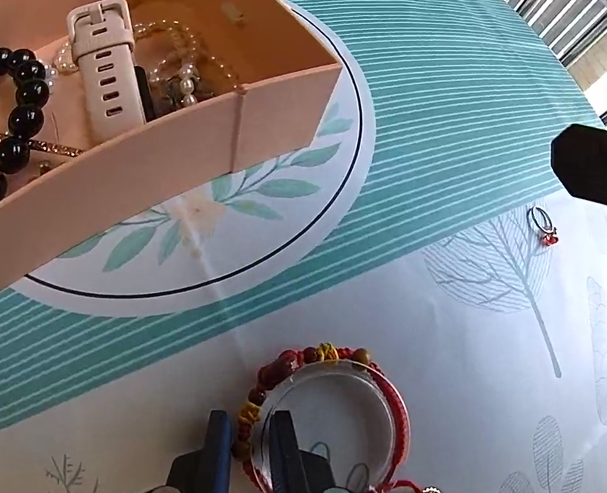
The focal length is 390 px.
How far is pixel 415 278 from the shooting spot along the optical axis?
15.1cm

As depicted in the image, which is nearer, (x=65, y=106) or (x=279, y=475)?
(x=279, y=475)

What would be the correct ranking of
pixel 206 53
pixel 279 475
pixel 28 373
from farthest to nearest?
pixel 206 53 → pixel 28 373 → pixel 279 475

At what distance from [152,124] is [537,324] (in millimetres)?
181

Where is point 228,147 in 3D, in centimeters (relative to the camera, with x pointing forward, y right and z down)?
(13.0, -2.5, -3.5)

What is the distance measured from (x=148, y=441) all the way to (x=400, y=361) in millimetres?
97

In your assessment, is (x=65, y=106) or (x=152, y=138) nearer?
(x=152, y=138)

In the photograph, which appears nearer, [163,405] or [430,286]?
[163,405]

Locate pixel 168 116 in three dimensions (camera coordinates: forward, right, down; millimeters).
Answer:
(98, -35, -37)

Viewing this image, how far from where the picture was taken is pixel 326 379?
0.13 metres

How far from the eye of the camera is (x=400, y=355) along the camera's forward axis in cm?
14.0

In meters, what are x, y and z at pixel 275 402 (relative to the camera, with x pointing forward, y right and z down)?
(0.121, -0.009, 0.052)

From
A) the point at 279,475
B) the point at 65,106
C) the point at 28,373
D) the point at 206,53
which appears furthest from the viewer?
the point at 206,53

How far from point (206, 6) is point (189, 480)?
193 mm

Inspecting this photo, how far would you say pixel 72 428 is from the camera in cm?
10.4

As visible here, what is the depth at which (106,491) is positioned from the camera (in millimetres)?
100

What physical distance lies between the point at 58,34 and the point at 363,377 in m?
0.22

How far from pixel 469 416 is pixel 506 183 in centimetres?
11.9

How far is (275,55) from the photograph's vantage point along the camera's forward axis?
0.14m

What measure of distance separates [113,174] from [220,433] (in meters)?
0.08

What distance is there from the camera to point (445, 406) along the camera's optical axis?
0.14 m

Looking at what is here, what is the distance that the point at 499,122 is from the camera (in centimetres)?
20.0

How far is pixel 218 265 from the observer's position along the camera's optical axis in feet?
0.44
